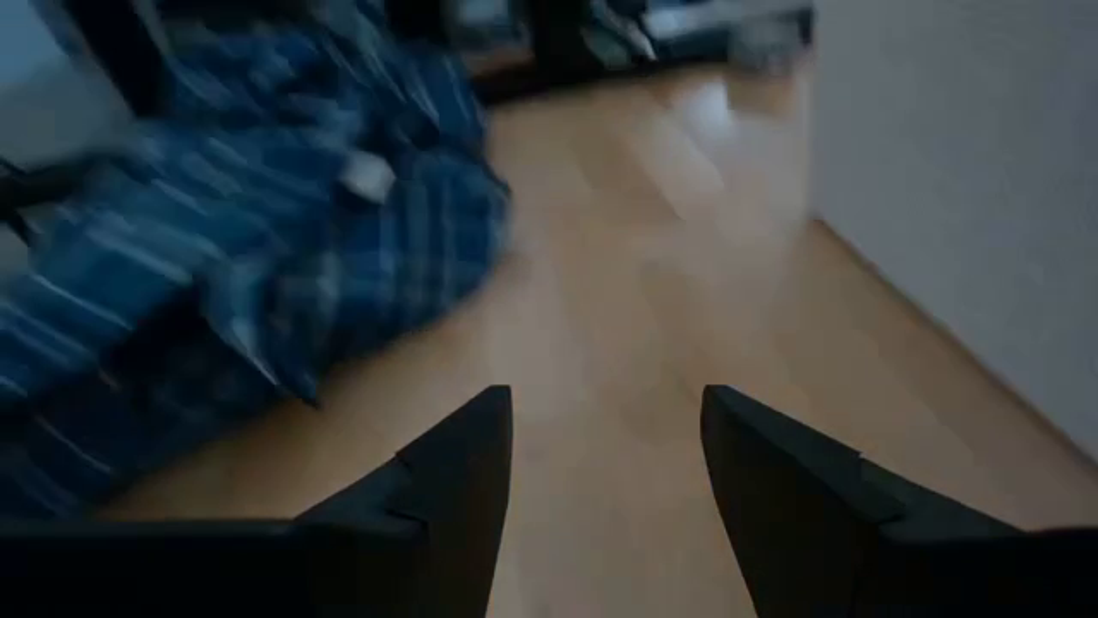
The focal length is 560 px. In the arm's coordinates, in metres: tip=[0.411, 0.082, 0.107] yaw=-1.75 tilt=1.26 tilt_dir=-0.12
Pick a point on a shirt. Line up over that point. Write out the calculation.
Shirt: at (225, 273)
Going straight down, the gripper lands: below the picture
Offset right in the picture ≈ -0.145 m
Offset up in the picture ≈ 0.107 m
Picture right, in the arm's axes = (cos(yaw), sin(yaw)) = (cos(-1.75), sin(-1.75)) = (-0.178, -0.984)
Picture up, in the arm's axes = (-sin(yaw), cos(yaw)) = (0.984, -0.178)
Move = offset right · picture right + offset up · picture up = -0.145 · (-0.178, -0.984) + 0.107 · (0.984, -0.178) = (0.131, 0.124) m
New position = tip + move = (0.411, 0.082) + (0.131, 0.124) = (0.542, 0.206) m
Distance to move = √(0.131² + 0.124²) = 0.180 m
Lined up before the move (within 0.02 m)? 0.180 ≥ 0.02, so no
